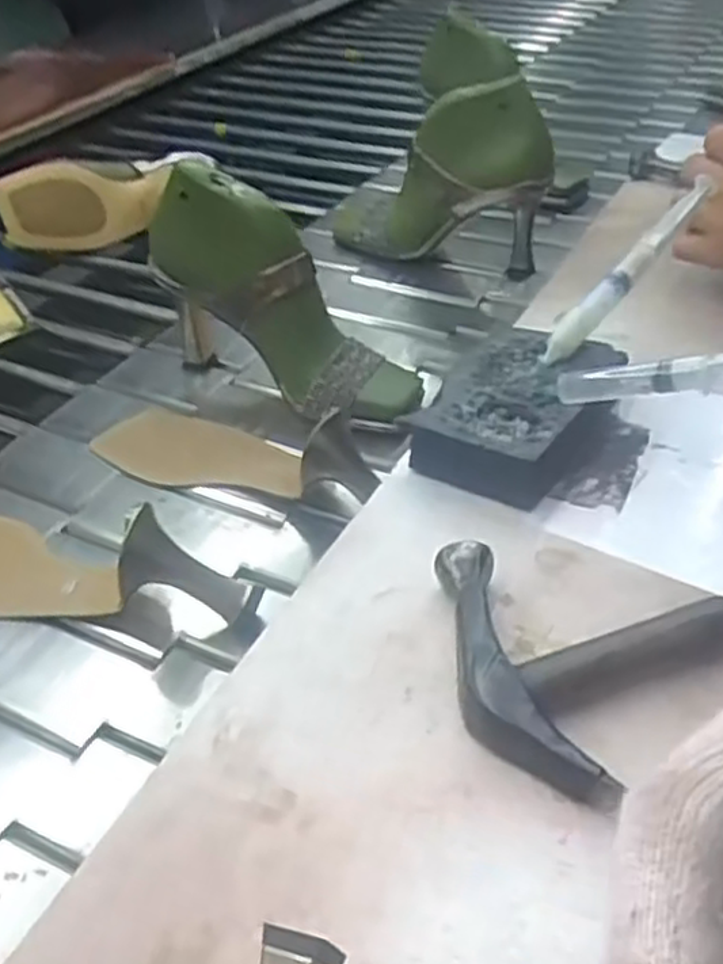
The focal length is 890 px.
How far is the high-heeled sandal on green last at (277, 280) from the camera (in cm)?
62.7
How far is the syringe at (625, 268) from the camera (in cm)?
53.0
